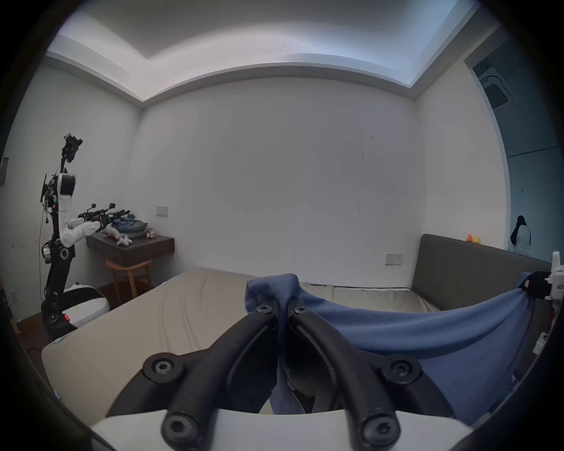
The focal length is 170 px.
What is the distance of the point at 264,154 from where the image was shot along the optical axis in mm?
1239

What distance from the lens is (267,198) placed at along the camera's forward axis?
4.150 feet

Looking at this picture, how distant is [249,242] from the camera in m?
1.307

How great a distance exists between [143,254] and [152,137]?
1309mm

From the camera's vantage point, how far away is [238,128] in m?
1.240

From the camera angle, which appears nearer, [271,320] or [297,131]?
[271,320]

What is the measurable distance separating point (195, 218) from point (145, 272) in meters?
0.750

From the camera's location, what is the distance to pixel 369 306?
0.921 m

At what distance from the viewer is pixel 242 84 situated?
1.204 m

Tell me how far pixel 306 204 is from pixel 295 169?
28.3cm

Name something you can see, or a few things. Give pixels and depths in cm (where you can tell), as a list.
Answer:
- blue cloth (397,329)
- beige sheet (194,301): 83.2 cm

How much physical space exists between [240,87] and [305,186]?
1171 millimetres

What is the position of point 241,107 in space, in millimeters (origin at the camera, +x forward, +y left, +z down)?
(1223, 368, -1061)

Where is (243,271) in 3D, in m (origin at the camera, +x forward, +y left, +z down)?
(1.331, 0.318, 0.375)

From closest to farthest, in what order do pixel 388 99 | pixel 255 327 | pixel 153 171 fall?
pixel 255 327 < pixel 388 99 < pixel 153 171

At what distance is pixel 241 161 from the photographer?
1261mm

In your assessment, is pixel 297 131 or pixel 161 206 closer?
pixel 297 131

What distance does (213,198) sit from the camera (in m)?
1.311
